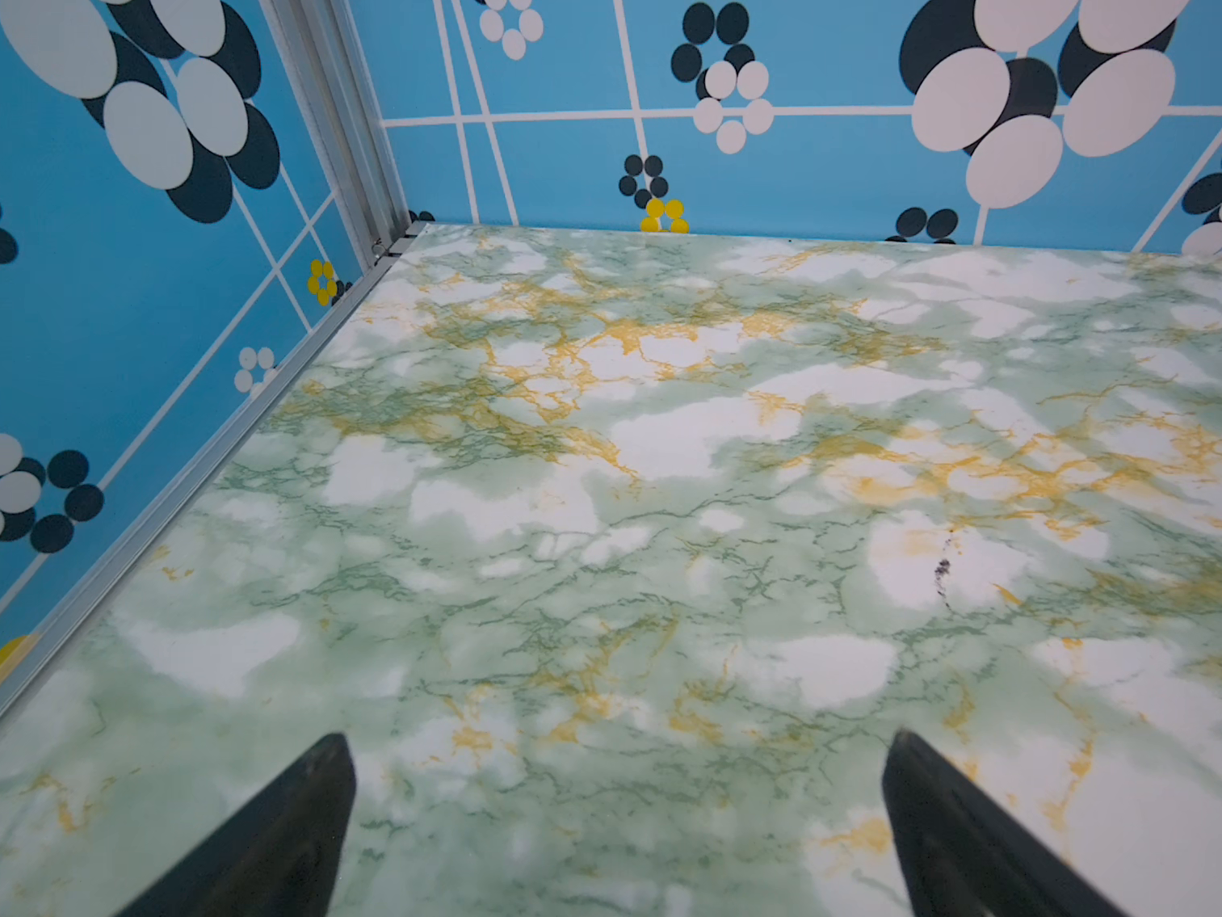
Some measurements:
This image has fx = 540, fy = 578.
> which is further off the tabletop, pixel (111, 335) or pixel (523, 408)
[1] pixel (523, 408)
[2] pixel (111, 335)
2
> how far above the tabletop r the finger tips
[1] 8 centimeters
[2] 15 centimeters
1
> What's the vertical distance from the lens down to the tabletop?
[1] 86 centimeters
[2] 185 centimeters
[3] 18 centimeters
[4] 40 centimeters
3
